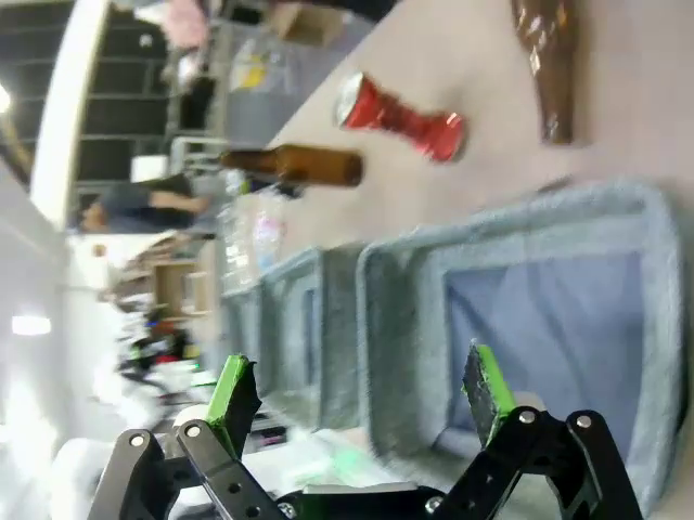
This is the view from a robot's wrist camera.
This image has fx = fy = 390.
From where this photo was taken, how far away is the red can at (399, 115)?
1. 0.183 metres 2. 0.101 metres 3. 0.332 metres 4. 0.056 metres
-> 3
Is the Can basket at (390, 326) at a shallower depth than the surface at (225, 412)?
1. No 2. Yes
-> 1
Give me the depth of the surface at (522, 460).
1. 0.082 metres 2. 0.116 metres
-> 1
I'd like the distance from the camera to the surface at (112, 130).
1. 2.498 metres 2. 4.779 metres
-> 2
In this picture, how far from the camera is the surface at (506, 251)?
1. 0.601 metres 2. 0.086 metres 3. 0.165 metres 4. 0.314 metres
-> 4
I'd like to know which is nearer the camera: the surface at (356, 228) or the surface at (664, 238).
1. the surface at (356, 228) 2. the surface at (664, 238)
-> 2
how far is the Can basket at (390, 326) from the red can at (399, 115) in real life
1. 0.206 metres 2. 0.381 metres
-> 1
